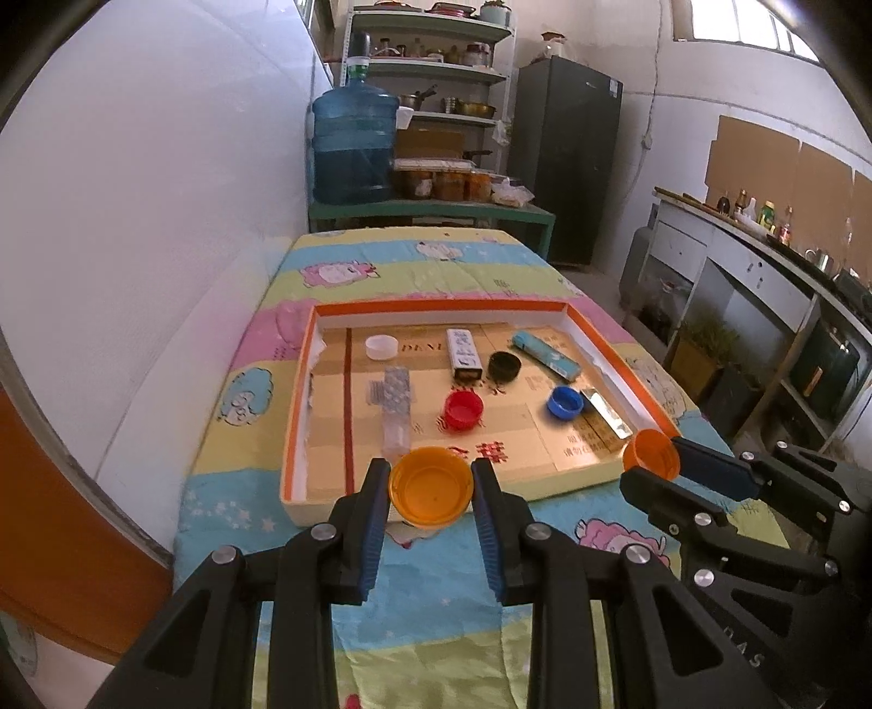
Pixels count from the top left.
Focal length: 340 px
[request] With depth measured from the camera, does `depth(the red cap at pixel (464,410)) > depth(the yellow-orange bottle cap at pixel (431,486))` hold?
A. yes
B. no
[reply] A.
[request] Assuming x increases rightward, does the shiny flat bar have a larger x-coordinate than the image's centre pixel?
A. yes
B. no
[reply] A.
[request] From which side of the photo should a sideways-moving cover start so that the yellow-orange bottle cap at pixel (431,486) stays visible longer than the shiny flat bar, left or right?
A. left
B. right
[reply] B.
